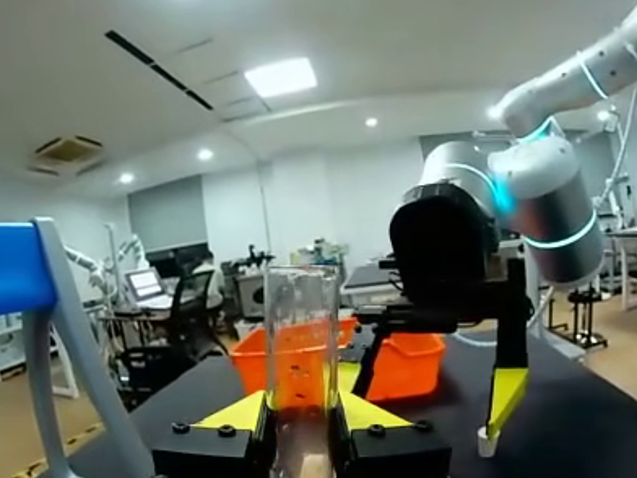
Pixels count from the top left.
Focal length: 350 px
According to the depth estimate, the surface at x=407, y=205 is 23 cm from the camera.
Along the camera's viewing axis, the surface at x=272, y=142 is 471 cm out.
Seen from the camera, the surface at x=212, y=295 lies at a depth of 435 cm.
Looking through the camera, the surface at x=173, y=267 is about 555 cm away.
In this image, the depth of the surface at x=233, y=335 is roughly 407 cm.
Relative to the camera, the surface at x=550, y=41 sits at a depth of 235 cm.
